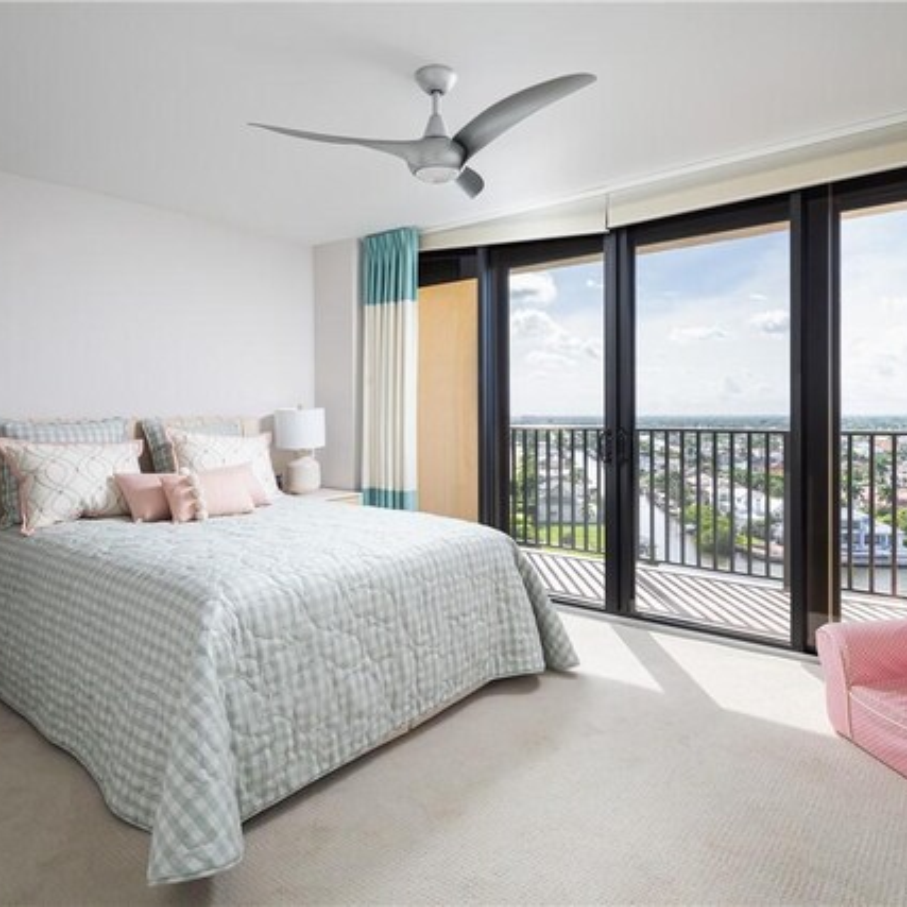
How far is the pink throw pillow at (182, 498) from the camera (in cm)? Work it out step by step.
Edges: (177, 473), (191, 522)
Physical size ~ 23.5 cm
Size in the image = sqrt((191 - 177)**2 + (522 - 473)**2) = 51 px
Focal length ~ 650 px
Depth = focal length * physical size / size in the image = 650 * 23.5 / 51 = 299.5 cm
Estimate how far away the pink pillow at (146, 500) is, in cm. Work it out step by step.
Edges: (113, 476), (171, 519)
Physical size ~ 33.3 cm
Size in the image = sqrt((171 - 113)**2 + (519 - 476)**2) = 72 px
Depth = focal length * physical size / size in the image = 650 * 33.3 / 72 = 300.6 cm
